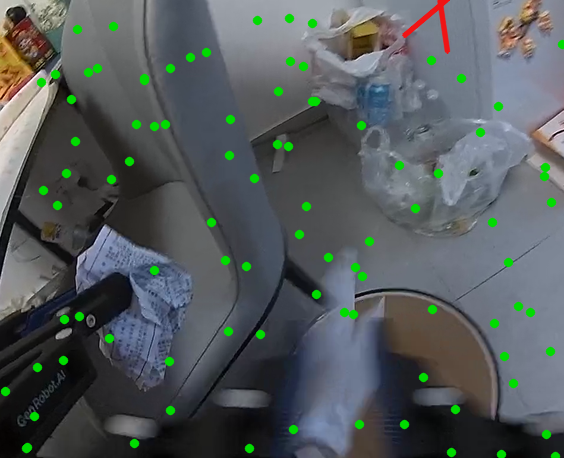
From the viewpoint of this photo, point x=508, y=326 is 66.5 cm away.
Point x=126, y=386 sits 45.6 cm from the camera.
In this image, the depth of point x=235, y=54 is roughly 105.5 cm.
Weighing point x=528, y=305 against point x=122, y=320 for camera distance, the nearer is point x=122, y=320.
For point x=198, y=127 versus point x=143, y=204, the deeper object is point x=143, y=204.
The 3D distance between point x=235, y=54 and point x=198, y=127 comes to 88.0 cm.
